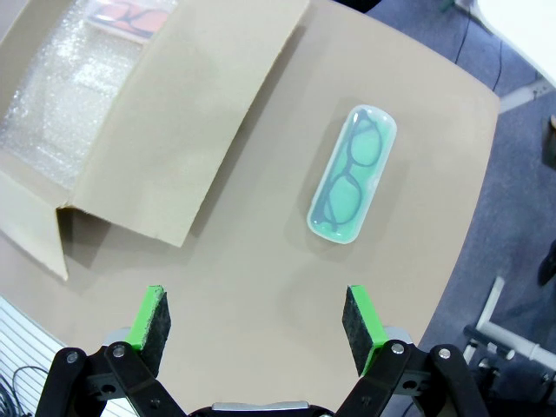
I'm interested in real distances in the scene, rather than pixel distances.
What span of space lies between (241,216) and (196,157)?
0.087 m

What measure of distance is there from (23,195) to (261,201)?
27.2cm

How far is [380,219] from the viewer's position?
364 millimetres

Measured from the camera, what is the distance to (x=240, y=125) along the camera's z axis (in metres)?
0.359

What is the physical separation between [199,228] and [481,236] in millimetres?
1393

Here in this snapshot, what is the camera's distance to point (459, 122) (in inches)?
14.60

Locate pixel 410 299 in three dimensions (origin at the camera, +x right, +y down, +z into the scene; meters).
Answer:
(0.167, 0.107, 0.364)

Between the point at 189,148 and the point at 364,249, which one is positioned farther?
the point at 364,249

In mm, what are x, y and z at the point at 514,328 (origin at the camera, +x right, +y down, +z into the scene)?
(1274, 618, 1271)

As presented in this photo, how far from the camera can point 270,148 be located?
36.0 centimetres

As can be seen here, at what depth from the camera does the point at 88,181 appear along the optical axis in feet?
0.857

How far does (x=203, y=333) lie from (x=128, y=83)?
0.955 feet

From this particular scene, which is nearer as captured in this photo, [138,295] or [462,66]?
[138,295]

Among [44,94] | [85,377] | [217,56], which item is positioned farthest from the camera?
[44,94]

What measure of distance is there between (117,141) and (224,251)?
17.0cm

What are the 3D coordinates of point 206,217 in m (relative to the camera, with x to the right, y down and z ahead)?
(-0.084, 0.004, 0.356)

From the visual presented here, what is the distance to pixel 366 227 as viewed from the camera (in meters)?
0.362

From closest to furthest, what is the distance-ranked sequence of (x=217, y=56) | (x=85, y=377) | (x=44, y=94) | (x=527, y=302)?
(x=85, y=377)
(x=217, y=56)
(x=44, y=94)
(x=527, y=302)

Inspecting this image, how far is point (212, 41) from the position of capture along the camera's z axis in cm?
28.7

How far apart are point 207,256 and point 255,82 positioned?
0.672 ft

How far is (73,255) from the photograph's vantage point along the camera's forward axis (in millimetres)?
350

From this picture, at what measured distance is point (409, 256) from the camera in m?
0.365
